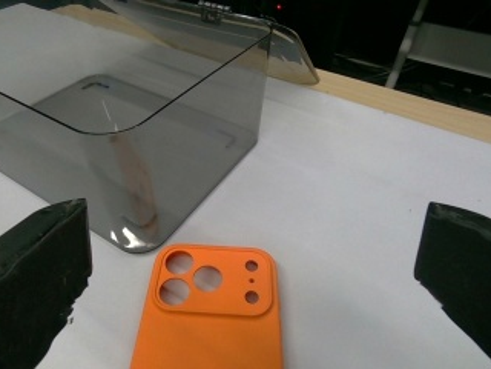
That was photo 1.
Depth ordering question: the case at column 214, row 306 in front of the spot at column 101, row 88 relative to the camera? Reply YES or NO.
YES
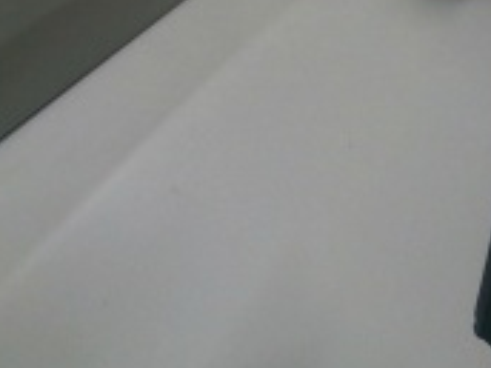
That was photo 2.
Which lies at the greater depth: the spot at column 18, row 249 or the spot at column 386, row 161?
spot at column 386, row 161
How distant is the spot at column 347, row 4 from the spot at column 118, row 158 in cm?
16.3
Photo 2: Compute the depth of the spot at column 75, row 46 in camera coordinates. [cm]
22.9
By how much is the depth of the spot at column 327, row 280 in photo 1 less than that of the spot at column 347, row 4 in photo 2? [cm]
11.5
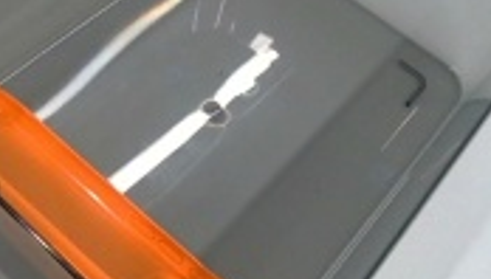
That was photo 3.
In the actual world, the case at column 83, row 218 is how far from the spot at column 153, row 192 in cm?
3.3
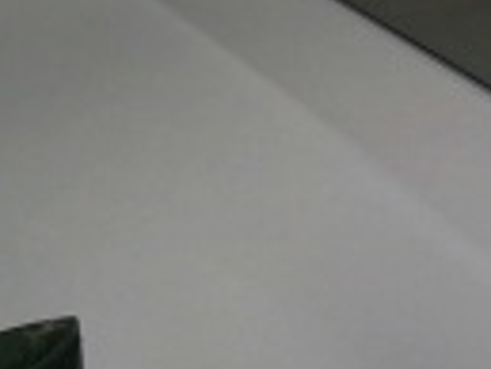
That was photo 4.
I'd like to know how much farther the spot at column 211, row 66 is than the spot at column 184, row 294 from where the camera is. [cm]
6.4
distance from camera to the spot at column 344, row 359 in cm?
16.0
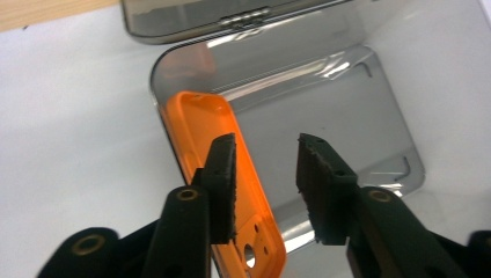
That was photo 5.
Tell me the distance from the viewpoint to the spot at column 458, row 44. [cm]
29.2
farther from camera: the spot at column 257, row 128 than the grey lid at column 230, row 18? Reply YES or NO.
YES
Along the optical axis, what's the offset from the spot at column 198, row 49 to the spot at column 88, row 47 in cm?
7.2
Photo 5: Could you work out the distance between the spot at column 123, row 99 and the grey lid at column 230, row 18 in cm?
13.3
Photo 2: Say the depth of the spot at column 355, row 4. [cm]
32.7
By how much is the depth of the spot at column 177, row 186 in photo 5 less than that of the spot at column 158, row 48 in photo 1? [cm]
9.9
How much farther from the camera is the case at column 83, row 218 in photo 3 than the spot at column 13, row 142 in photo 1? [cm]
4.3
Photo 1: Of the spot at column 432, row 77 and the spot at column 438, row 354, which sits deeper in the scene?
spot at column 432, row 77
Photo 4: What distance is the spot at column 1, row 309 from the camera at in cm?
18.5
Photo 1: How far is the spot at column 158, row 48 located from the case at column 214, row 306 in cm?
25.5
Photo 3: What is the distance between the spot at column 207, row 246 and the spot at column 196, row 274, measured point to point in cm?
1.7
